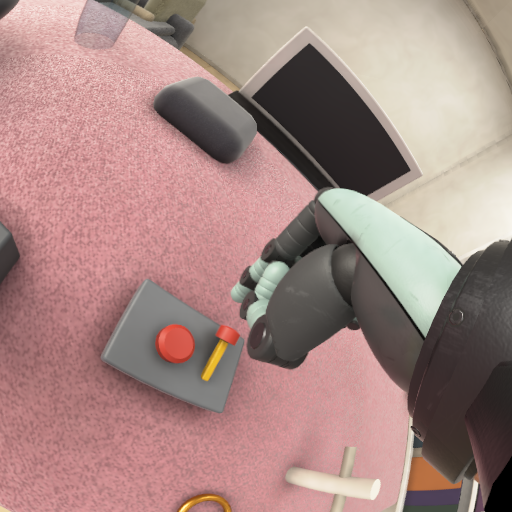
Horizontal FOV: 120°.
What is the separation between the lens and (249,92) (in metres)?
0.567

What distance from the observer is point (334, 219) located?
92 millimetres

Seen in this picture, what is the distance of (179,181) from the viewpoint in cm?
32.8

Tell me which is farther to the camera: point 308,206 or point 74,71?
point 74,71

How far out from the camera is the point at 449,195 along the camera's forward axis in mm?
2214

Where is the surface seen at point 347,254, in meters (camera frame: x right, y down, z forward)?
(0.029, 0.000, 0.075)

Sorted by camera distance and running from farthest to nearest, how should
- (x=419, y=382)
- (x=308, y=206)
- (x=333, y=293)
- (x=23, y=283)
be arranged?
1. (x=23, y=283)
2. (x=308, y=206)
3. (x=333, y=293)
4. (x=419, y=382)

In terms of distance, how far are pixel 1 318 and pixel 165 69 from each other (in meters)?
0.559

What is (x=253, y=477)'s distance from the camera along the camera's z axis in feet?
0.709

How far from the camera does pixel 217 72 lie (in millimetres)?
2304

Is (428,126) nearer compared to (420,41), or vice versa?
(420,41)

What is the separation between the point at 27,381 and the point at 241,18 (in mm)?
3183

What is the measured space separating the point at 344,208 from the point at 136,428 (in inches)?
9.82

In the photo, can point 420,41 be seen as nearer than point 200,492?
No

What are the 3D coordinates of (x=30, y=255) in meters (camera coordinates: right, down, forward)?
(-0.218, 0.000, 0.165)

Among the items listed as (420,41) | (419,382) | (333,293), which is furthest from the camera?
(420,41)

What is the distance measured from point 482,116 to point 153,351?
3.674m

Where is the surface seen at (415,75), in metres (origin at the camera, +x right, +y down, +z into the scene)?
(1.752, -1.983, 1.751)

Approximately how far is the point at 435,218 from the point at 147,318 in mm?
3015

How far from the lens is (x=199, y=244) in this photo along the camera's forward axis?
31.2 centimetres

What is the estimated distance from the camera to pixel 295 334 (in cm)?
8.3

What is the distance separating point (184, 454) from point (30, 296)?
8.55 inches

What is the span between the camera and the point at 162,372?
190 mm
